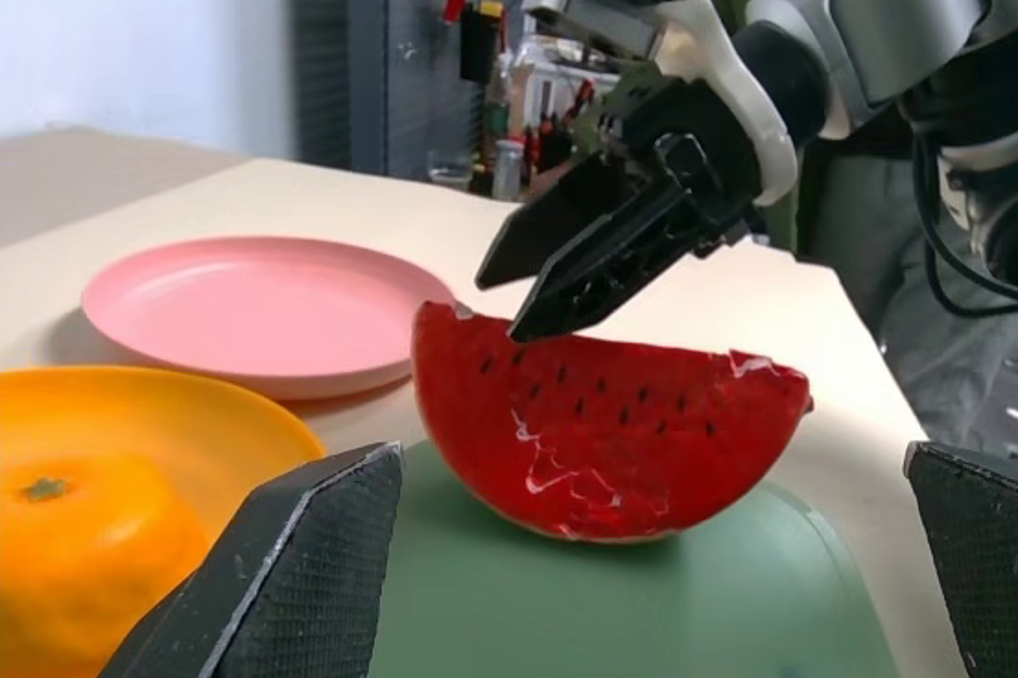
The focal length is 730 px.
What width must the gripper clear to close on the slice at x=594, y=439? Approximately 0.077 m.
